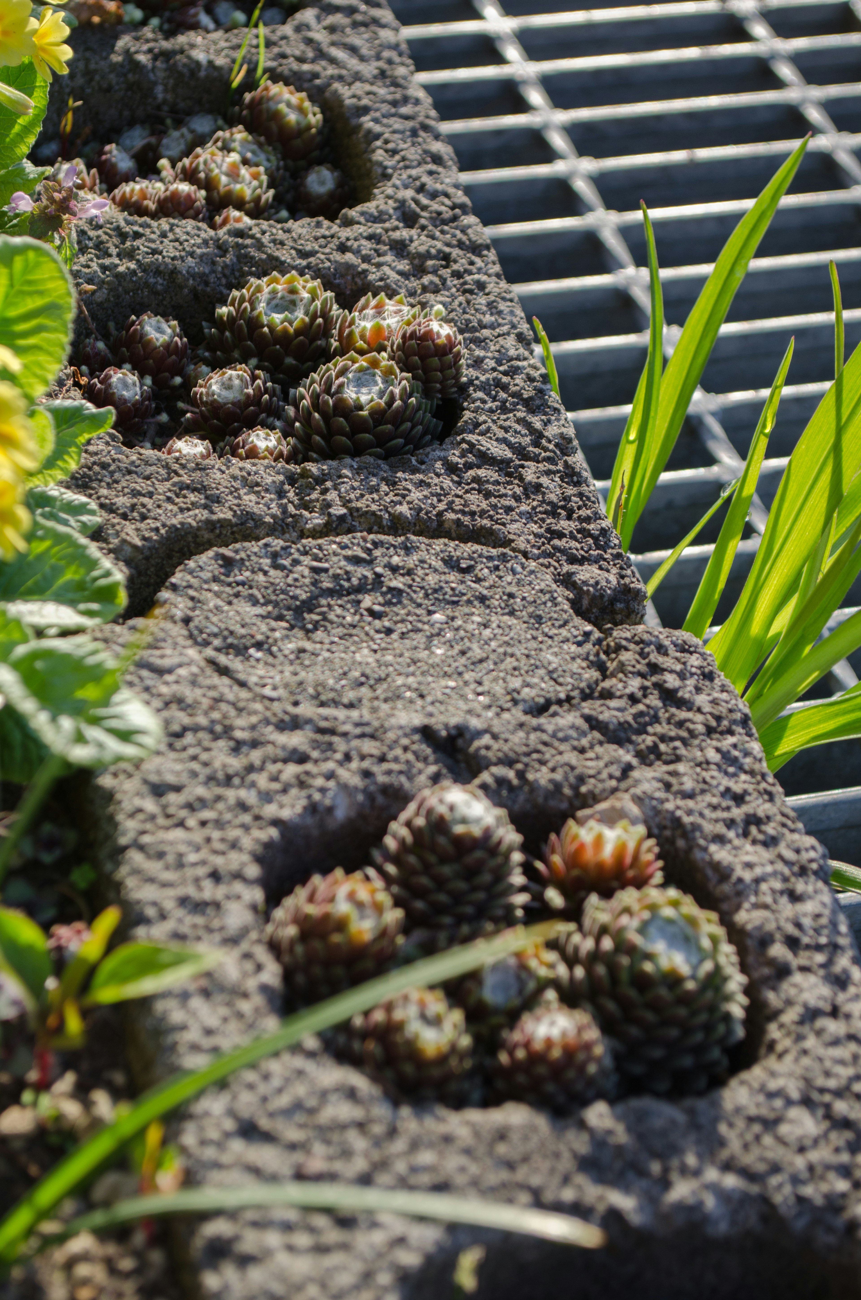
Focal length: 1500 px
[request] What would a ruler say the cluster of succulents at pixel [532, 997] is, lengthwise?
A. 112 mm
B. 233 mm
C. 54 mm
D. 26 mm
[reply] A
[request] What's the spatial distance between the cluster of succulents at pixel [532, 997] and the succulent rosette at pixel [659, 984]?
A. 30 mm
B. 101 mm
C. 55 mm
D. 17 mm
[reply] A
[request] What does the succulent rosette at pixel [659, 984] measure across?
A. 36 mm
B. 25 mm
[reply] A
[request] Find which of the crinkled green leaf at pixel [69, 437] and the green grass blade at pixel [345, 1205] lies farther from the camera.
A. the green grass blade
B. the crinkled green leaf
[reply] B
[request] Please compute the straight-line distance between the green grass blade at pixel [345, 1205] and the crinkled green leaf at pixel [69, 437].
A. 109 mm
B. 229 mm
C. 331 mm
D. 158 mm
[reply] B
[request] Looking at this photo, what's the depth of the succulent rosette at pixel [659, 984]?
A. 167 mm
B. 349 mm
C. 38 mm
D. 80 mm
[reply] B
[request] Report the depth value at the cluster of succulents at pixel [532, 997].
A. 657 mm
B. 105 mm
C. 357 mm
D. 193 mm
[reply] C
